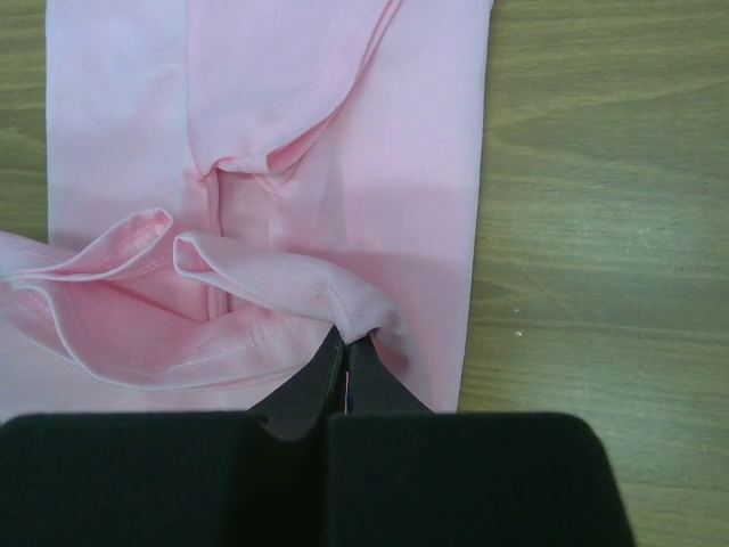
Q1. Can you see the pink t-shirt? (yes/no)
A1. Yes.

